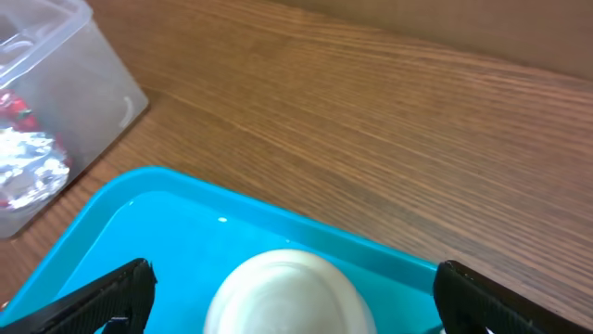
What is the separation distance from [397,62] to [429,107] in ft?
0.187

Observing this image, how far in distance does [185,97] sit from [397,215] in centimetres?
22.0

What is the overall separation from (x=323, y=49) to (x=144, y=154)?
194mm

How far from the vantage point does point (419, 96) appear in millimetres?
244

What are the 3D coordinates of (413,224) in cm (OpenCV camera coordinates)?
(7.7, 3.8, 19.3)

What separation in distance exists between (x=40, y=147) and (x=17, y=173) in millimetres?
24

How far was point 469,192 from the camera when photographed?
19.8 centimetres

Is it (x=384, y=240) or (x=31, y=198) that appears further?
(x=31, y=198)

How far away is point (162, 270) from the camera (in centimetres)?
20.4

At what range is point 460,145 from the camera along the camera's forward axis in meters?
0.216

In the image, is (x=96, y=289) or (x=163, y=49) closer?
(x=96, y=289)

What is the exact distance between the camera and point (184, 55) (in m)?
0.327

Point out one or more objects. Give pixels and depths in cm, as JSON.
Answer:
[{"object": "white cup", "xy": [282, 289], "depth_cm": 10.3}]

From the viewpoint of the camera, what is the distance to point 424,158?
216mm

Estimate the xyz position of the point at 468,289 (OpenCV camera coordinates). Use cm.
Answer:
(4.5, 3.2, 7.7)

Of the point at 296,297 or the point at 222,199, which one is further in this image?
the point at 222,199

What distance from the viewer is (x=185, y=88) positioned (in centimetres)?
29.9

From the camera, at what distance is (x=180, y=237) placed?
21.5cm
